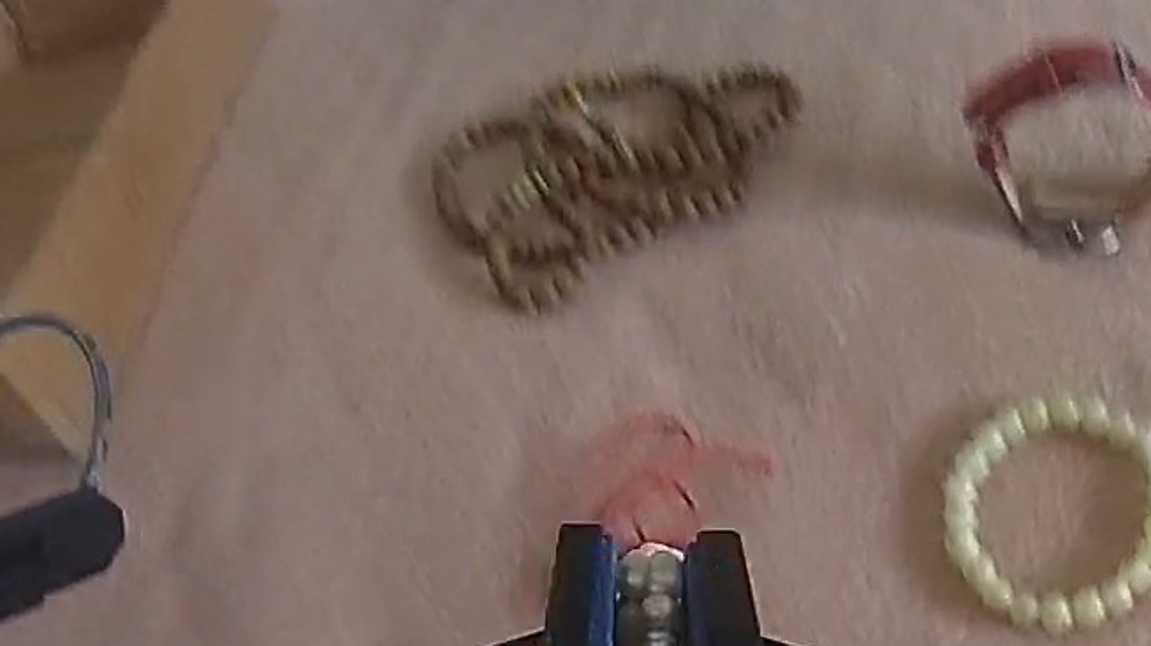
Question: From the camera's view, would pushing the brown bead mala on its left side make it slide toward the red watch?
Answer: Yes

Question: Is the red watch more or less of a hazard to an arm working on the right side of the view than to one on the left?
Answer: More

